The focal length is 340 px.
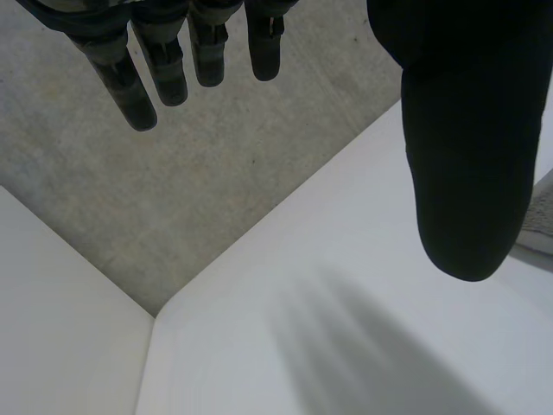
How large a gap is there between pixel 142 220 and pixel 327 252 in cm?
38.6

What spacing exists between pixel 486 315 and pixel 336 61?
564mm

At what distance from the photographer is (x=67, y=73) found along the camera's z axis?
0.561 m

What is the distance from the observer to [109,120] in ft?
1.939

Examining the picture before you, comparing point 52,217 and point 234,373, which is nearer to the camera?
point 234,373

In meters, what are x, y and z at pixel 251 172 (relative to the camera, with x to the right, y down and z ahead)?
(-0.052, -0.075, 0.669)

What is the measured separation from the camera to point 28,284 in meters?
0.452

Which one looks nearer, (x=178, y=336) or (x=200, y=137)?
(x=178, y=336)

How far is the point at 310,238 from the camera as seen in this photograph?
0.484m

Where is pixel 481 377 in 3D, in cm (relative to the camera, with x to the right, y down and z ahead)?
(12.3, 10.1, 20.2)

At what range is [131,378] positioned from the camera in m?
0.481

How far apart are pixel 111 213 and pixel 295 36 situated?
0.475 m

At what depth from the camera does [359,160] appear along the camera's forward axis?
591 mm

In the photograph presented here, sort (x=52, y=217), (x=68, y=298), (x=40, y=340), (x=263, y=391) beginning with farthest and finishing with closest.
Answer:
(x=52, y=217)
(x=68, y=298)
(x=40, y=340)
(x=263, y=391)

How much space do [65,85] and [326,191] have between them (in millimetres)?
474

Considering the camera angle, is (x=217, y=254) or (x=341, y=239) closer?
(x=341, y=239)

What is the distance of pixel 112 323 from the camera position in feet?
1.777

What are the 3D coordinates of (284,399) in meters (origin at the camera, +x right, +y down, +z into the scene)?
(0.006, 0.161, 0.287)

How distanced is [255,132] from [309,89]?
13.6 cm

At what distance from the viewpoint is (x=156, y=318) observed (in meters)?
0.652

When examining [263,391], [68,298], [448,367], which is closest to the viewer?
[448,367]

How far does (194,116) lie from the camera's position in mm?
622

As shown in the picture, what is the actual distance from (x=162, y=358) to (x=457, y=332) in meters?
0.424
